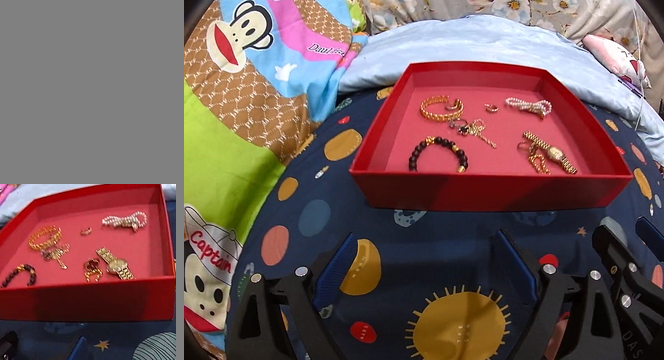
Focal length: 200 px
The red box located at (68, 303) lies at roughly 0.155 metres from the camera.
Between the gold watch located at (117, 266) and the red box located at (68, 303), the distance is 0.074 metres.
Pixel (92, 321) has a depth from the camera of 0.167 metres.
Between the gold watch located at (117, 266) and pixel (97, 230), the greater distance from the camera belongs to pixel (97, 230).
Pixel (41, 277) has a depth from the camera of 0.245 metres.
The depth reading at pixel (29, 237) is 0.343 metres.
